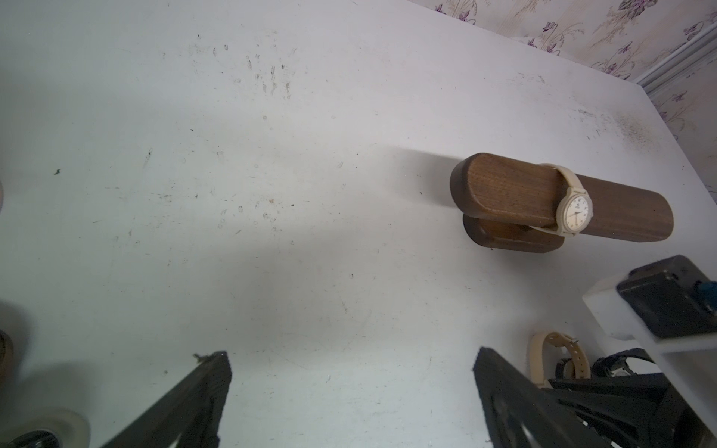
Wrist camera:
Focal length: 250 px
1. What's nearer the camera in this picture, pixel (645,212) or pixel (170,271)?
Pixel (170,271).
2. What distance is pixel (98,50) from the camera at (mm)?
Around 239 mm.
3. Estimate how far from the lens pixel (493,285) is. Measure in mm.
Around 266 mm.
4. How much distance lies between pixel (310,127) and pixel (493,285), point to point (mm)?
Around 252 mm.
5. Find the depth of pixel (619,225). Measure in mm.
Around 232 mm.
